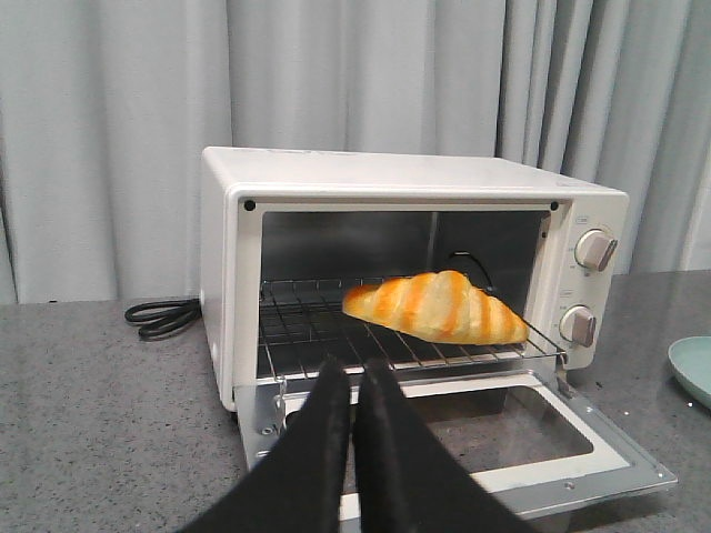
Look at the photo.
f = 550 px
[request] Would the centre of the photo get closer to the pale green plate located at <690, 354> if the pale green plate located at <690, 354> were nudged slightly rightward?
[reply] no
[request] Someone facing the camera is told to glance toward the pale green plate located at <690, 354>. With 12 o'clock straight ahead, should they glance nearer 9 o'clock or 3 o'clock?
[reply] 9 o'clock
